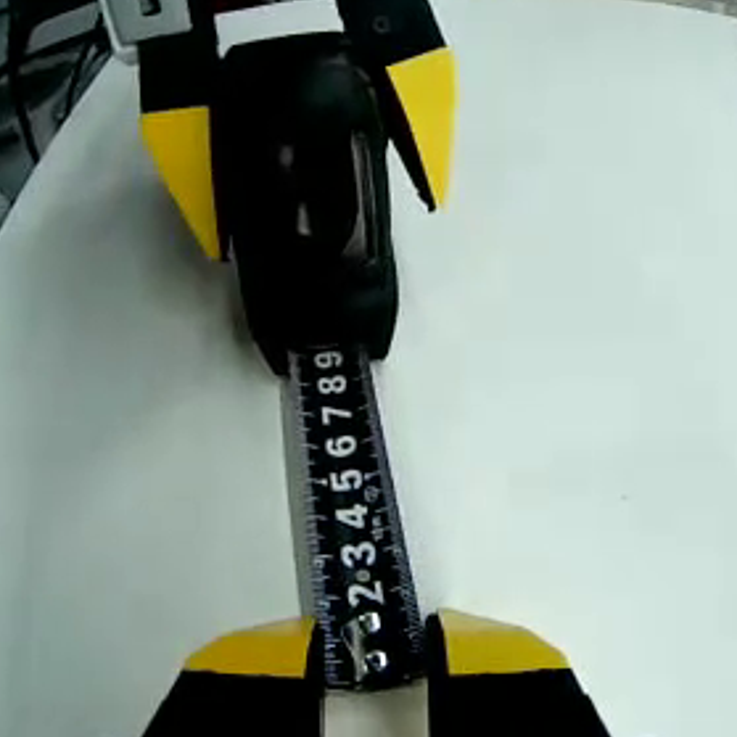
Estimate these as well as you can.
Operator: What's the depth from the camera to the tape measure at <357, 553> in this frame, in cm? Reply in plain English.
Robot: The distance between the lens and the tape measure at <357, 553> is 12.4 cm.
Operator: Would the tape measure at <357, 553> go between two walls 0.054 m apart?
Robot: yes
